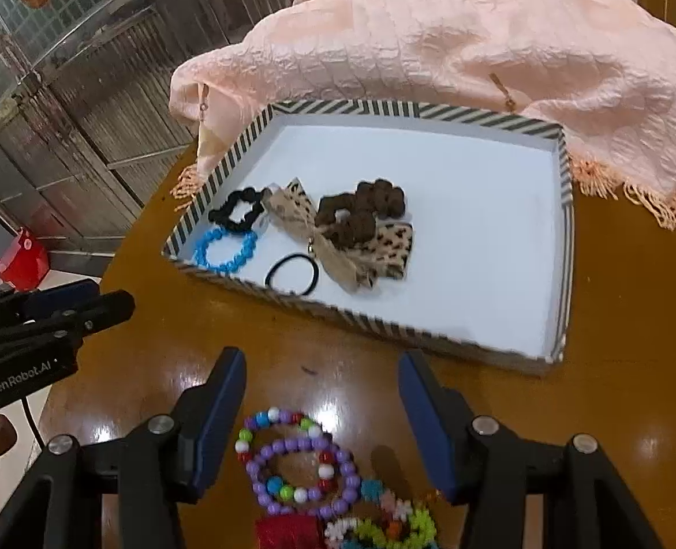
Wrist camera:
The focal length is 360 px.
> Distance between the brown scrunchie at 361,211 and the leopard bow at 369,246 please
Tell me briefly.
Roughly 2.8 centimeters in a straight line.
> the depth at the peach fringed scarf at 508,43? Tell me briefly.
Around 26.6 centimeters.
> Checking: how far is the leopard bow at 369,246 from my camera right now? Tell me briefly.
Maybe 27.7 centimeters.
